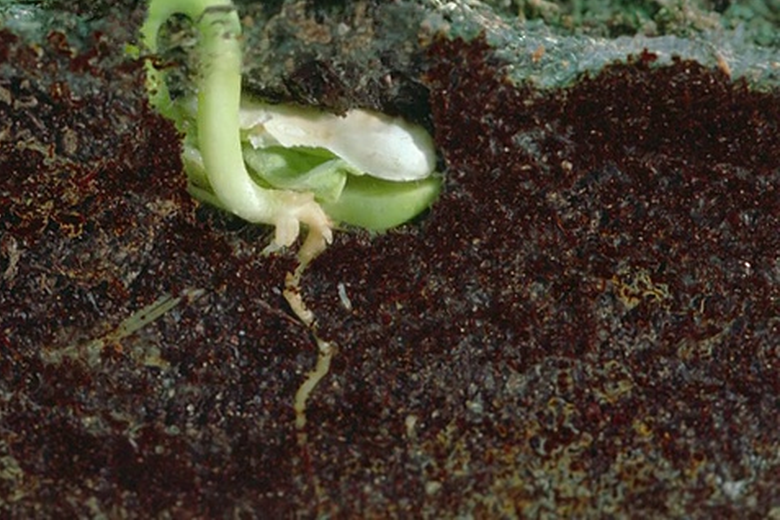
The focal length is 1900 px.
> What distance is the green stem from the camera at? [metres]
It's roughly 0.140 meters from the lens.
